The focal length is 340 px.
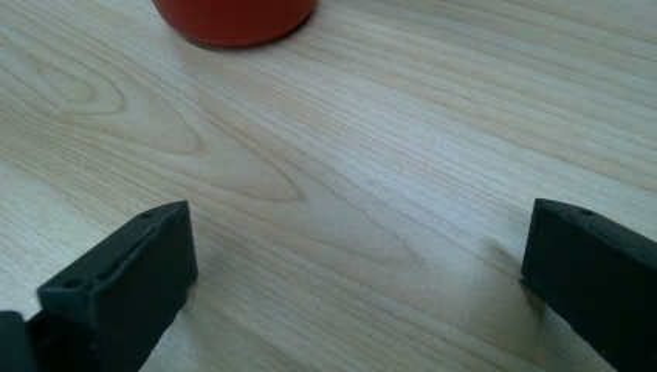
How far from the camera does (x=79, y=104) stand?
4.96 inches

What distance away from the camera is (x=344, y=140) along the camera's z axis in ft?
0.388

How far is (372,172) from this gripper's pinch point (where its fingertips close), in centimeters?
1.2

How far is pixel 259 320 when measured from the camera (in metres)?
0.092

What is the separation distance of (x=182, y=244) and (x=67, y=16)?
14.1cm

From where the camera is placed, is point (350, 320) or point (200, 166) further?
point (200, 166)

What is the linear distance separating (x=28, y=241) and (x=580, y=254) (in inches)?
5.77

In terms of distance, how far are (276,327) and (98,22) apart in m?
0.151

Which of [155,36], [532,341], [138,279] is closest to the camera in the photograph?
[138,279]

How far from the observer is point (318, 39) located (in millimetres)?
141

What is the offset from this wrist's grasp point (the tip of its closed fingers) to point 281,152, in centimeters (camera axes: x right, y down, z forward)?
(-2.5, -1.8, 0.4)

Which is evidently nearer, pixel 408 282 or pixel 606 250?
pixel 606 250

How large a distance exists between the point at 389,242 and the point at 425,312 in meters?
0.022

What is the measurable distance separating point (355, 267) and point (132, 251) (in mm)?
59

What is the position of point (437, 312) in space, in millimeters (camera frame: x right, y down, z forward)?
(30, 35, 93)

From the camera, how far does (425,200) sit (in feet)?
0.354

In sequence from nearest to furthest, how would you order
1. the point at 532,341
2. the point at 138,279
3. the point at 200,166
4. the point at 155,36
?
the point at 138,279 → the point at 532,341 → the point at 200,166 → the point at 155,36

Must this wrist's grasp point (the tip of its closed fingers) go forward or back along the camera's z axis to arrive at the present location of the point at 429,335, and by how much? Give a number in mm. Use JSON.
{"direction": "back", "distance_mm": 22}

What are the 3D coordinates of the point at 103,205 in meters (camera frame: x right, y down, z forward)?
(-0.072, 0.006, 0.108)

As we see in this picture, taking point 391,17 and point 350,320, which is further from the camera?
point 391,17

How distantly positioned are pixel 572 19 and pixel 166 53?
0.574 feet

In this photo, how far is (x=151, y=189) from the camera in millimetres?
110

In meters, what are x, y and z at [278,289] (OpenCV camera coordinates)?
(-0.014, 0.029, 0.096)

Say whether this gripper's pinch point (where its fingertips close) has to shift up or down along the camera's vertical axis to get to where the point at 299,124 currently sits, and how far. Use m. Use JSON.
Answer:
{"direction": "up", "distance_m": 0.028}

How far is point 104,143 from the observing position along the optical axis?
118 millimetres

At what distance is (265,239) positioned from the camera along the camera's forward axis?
0.102 metres

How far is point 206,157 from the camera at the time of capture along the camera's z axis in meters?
0.116
